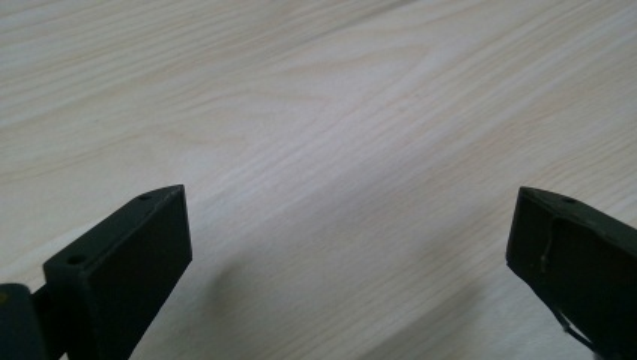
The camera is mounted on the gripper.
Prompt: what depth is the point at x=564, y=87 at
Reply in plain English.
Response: 6 in or so.

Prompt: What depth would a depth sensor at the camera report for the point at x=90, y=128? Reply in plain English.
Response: It's about 5 in away.

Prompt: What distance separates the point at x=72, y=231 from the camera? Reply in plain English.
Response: It's about 5 in away.

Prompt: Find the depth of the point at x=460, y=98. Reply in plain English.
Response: I'd estimate 6 in.

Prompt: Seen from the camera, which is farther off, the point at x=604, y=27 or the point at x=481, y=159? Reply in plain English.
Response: That's the point at x=604, y=27.

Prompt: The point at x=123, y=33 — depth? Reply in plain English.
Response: Approximately 6 in.

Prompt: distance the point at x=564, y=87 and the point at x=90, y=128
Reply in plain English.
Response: Somewhere around 8 in.

